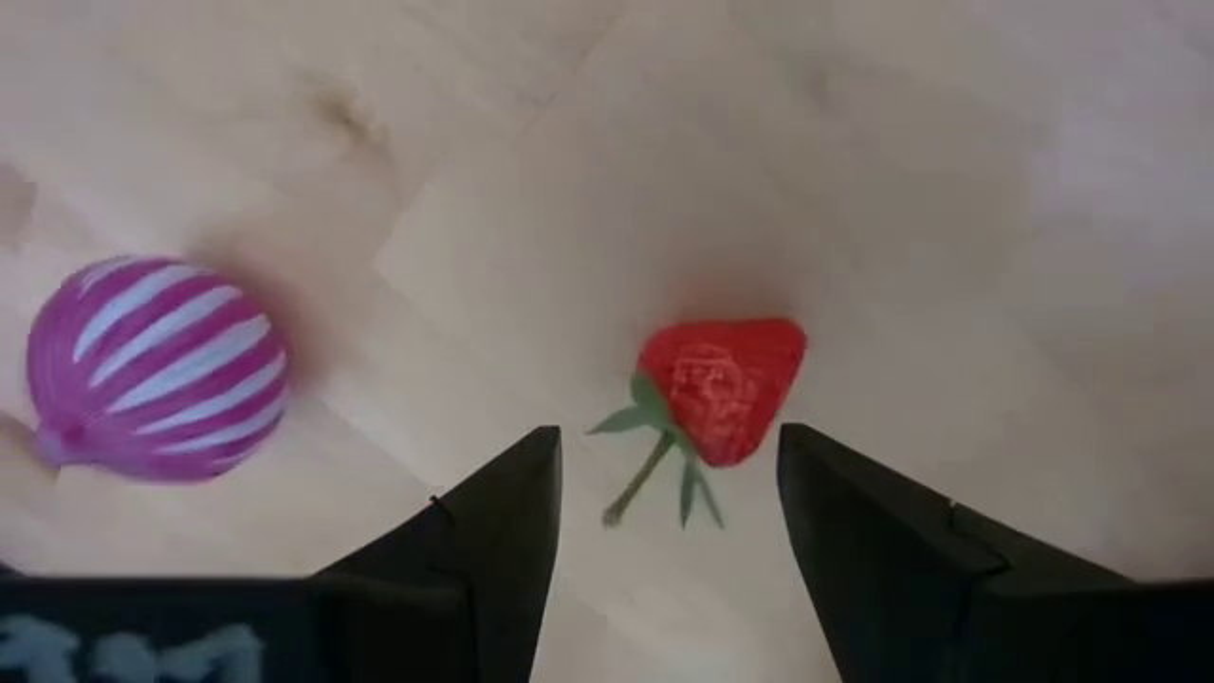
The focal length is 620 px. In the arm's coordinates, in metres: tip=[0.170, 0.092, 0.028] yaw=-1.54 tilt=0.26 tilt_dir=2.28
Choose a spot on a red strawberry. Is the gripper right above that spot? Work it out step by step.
Red strawberry: at (723, 387)
Spot straight below the gripper: (674, 419)
Gap right in the image: about 0.009 m
Gap up in the image: about 0.006 m
Image right, in the arm's axes = (cos(yaw), sin(yaw)) = (cos(-1.54), sin(-1.54)) = (0.031, -1.000)
Image up, in the arm's axes = (-sin(yaw), cos(yaw)) = (1.000, 0.031)
Move = gap right * image right + gap up * image up = 0.009 * (0.031, -1.000) + 0.006 * (1.000, 0.031) = (0.006, -0.009) m
New position = tip + move = (0.170, 0.092) + (0.006, -0.009) = (0.176, 0.083) m
Distance to move = sqrt(0.006^2 + (-0.009)^2) = 0.011 m
Lined up (within 0.02 m)? 0.011 < 0.02, so yes
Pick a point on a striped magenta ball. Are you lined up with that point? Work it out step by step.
Striped magenta ball: at (156, 393)
Spot straight below the gripper: (674, 419)
Gap right in the image: about -0.107 m
Gap up in the image: about -0.003 m
Image right, in the arm's axes = (cos(yaw), sin(yaw)) = (cos(-1.54), sin(-1.54)) = (0.031, -1.000)
Image up, in the arm's axes = (-sin(yaw), cos(yaw)) = (1.000, 0.031)
Move = gap right * image right + gap up * image up = -0.107 * (0.031, -1.000) + (-0.003) * (1.000, 0.031) = (-0.006, 0.107) m
New position = tip + move = (0.170, 0.092) + (-0.006, 0.107) = (0.164, 0.199) m
Distance to move = sqrt((-0.006)^2 + 0.107^2) = 0.107 m
Lined up (within 0.02 m)? 0.107 >= 0.02, so no
